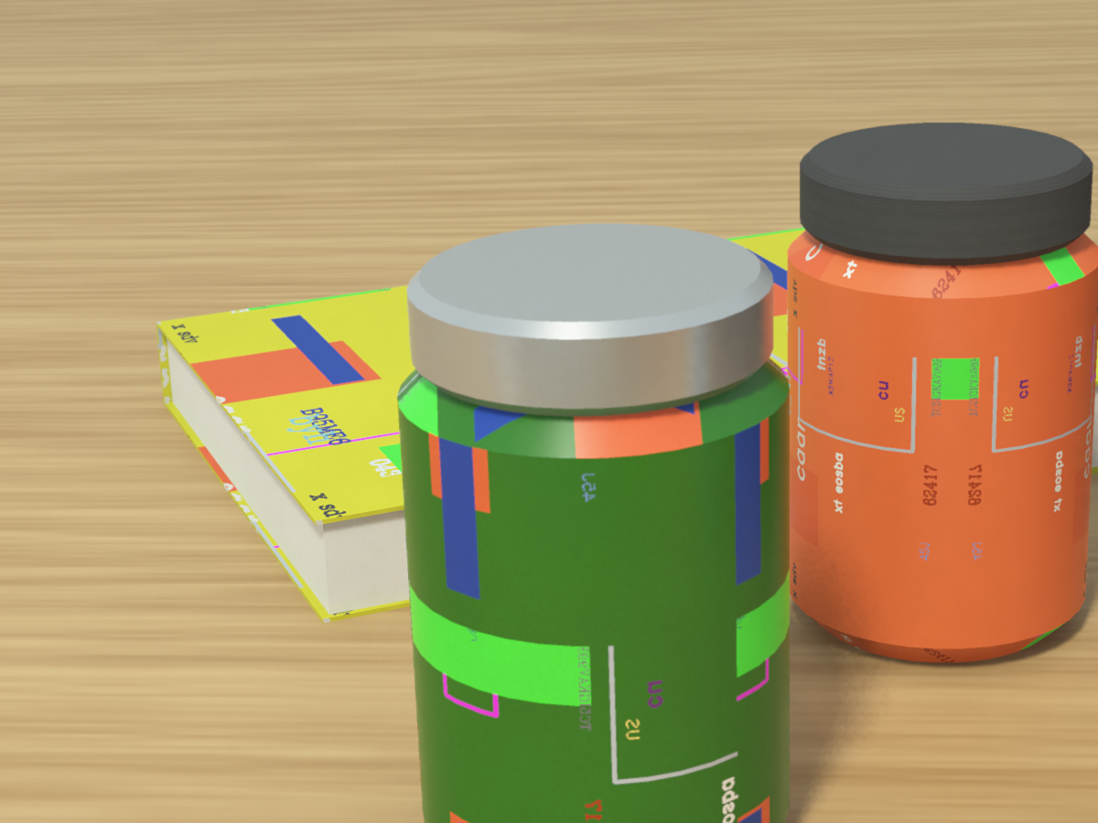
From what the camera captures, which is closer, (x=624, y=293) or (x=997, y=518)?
(x=624, y=293)

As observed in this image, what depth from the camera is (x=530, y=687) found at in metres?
0.366

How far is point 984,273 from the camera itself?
43.5cm

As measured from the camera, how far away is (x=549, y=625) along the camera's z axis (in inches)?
14.22

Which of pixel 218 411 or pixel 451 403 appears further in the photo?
pixel 218 411

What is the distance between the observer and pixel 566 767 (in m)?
0.369

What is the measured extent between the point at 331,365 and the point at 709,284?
229 mm

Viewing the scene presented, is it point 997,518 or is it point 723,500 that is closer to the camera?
point 723,500

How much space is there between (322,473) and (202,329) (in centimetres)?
11.3

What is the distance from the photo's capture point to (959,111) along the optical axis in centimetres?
91.6

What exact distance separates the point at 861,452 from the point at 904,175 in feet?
0.176

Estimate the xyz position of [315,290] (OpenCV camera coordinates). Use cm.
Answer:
(-7.2, -3.7, 71.9)

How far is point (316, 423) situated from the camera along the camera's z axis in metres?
0.539

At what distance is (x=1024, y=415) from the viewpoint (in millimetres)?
443

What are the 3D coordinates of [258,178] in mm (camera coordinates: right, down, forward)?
(-106, -85, 853)

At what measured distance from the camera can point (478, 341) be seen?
353mm

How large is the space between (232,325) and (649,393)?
0.915ft
